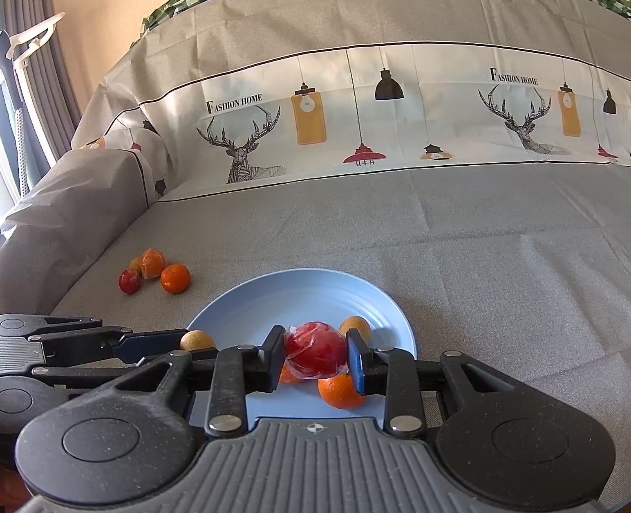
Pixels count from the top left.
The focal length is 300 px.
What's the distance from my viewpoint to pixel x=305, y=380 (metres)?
0.227
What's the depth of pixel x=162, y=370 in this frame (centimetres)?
8.1
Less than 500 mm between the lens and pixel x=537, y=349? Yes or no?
Yes
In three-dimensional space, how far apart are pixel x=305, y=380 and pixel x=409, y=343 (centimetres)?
8.5
